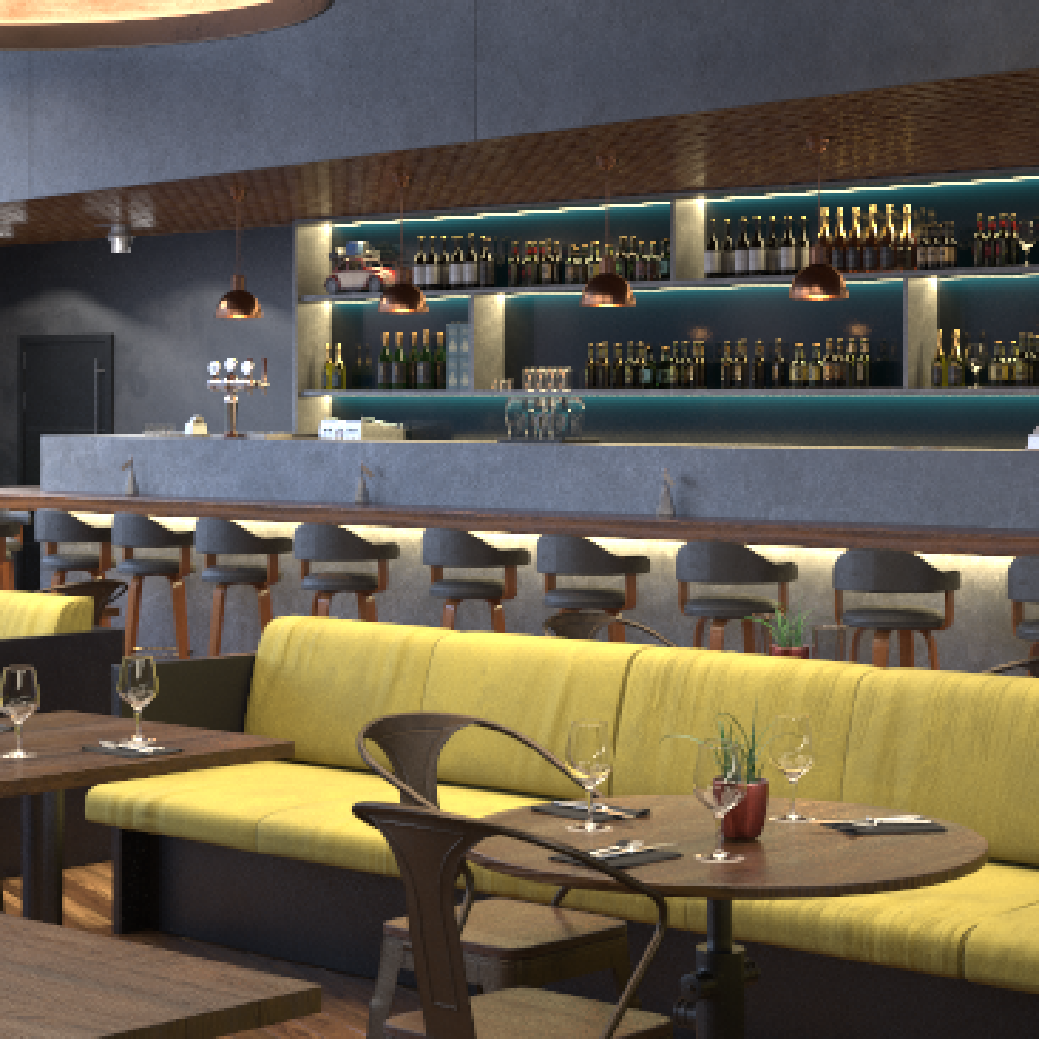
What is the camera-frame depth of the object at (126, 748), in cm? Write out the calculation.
Edges: (83, 745), (168, 746)
True size across the line of sight ≈ 20.2 cm
Size in pixels = √((168 - 83)² + (746 - 745)²) = 85 px
Focal length ≈ 2520 px
Depth = focal length × true size / size in pixels = 2520 × 20.2 / 85 = 598.9 cm
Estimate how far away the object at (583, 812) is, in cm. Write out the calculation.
Edges: (533, 809), (649, 816)
True size across the line of sight ≈ 23.5 cm
Size in pixels = √((649 - 533)² + (816 - 809)²) = 116 px
Depth = focal length × true size / size in pixels = 2520 × 23.5 / 116 = 510.5 cm
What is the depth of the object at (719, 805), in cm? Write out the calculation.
Edges: (717, 744), (717, 864)
True size across the line of sight ≈ 21.8 cm
Size in pixels = 864 - 744 = 120 px
Depth = focal length × true size / size in pixels = 2520 × 21.8 / 120 = 457.8 cm
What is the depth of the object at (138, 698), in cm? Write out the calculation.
Edges: (133, 652), (147, 750)
True size across the line of sight ≈ 24.1 cm
Size in pixels = √((147 - 133)² + (750 - 652)²) = 99 px
Depth = focal length × true size / size in pixels = 2520 × 24.1 / 99 = 613.5 cm
